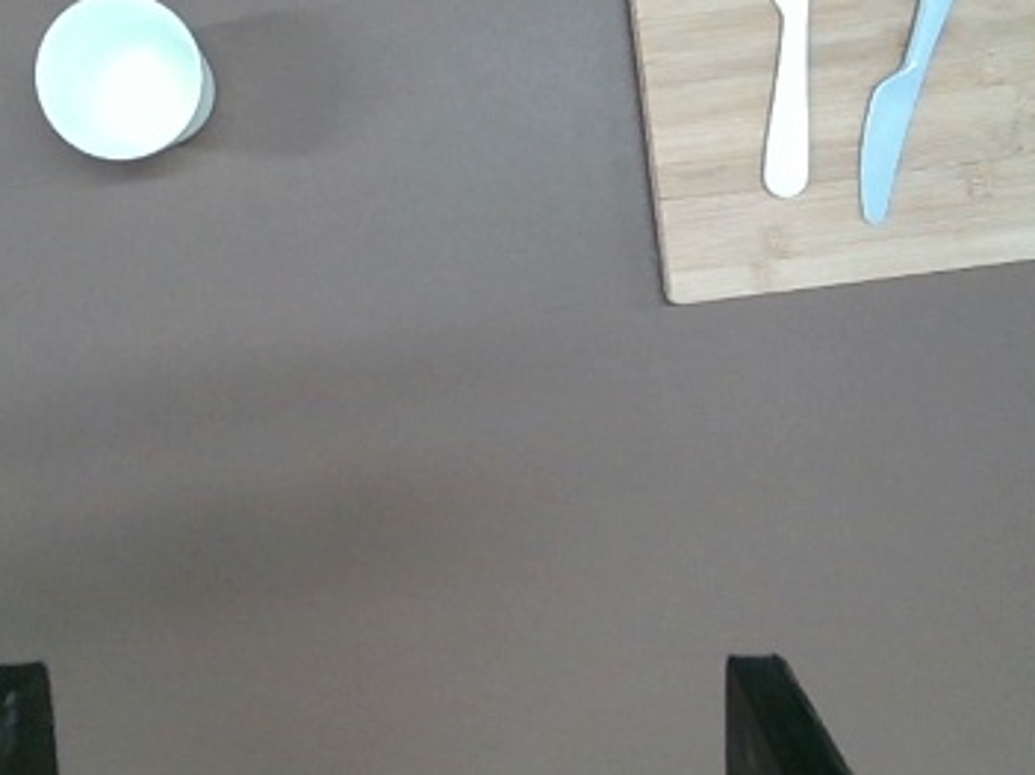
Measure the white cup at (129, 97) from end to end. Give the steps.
Physical span ≈ 7.6 cm
Edge pixels: (81, 1), (156, 151)
Span in pixels = sqrt((156 - 81)^2 + (151 - 1)^2) = 168 px
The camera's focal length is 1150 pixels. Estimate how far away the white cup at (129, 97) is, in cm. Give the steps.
Depth = focal length * physical span / span in pixels = 1150 * 7.6 / 168 = 52.0 cm
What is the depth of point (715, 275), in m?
0.594
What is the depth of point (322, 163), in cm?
60.4
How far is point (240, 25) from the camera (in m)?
0.600
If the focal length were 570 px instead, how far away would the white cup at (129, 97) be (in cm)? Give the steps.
Depth = focal length * physical span / span in pixels = 570 * 7.6 / 168 = 25.8 cm
